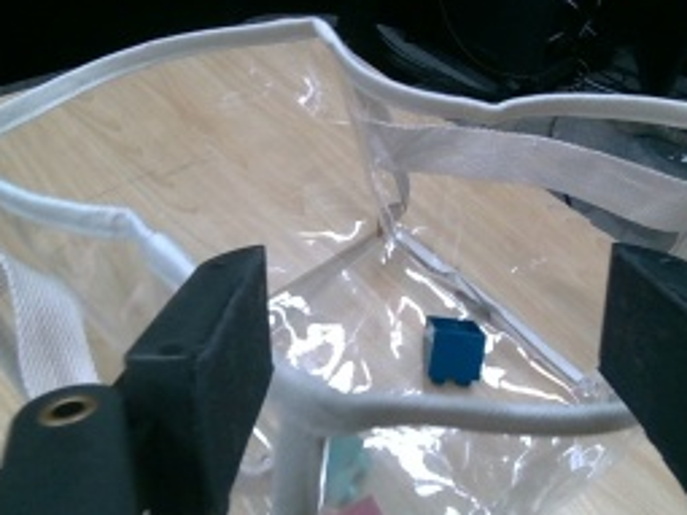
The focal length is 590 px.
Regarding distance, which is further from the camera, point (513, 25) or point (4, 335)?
point (513, 25)

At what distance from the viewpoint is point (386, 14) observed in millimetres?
1626

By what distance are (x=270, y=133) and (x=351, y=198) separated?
9.9 cm

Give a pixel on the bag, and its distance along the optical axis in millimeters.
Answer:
[111, 63], 277 millimeters

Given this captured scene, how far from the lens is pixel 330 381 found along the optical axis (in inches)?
13.64

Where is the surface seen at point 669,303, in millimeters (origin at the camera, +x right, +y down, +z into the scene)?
(45, 6, 77)

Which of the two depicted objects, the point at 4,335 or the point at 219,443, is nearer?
the point at 219,443

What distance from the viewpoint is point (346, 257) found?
1.337 feet

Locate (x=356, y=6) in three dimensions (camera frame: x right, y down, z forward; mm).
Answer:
(38, -674, 1557)

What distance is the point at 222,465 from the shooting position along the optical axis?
76mm

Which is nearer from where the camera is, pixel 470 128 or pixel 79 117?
pixel 470 128

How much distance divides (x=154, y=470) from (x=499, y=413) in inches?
2.80

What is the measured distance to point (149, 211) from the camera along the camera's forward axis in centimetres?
42.6

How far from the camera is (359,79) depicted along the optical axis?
0.230 metres

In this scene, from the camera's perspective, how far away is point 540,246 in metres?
0.430

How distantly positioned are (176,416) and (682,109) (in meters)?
0.217

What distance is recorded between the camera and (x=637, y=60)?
1809 mm

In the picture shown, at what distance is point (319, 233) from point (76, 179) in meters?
0.183
